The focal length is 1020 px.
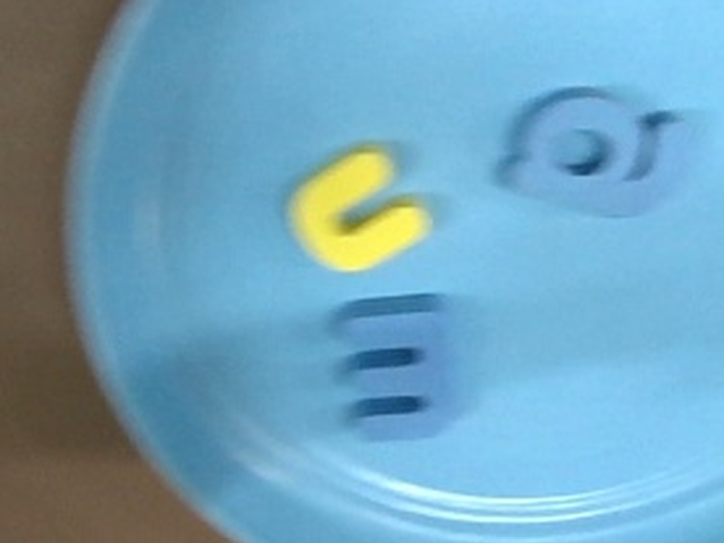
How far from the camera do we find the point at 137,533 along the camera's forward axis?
270 millimetres

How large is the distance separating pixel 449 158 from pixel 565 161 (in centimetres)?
2.3

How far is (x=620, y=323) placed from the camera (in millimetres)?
237

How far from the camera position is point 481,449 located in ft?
0.826

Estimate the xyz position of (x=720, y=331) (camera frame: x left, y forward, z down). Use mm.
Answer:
(-79, 239, 14)

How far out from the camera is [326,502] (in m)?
0.252

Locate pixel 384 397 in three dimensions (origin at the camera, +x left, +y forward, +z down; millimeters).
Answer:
(-5, 244, 30)

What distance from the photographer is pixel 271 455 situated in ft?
0.805

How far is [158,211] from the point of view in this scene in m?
0.214

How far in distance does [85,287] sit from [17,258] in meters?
0.034

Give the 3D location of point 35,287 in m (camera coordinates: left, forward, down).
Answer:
(0.078, 0.234, 0.004)

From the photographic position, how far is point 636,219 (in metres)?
0.226

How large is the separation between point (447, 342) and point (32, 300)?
9.8cm

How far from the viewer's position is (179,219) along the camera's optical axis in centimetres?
21.7

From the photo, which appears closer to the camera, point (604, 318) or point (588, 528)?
point (604, 318)

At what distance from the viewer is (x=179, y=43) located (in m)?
0.195

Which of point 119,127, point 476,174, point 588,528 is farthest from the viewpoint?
point 588,528

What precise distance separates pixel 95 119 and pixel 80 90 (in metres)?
0.025

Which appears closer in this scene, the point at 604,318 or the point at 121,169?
the point at 121,169

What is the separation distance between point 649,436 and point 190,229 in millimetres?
120

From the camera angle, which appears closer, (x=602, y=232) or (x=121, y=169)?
(x=121, y=169)

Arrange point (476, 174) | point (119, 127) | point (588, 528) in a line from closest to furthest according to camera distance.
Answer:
point (119, 127), point (476, 174), point (588, 528)

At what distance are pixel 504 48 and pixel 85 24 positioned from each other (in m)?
0.086
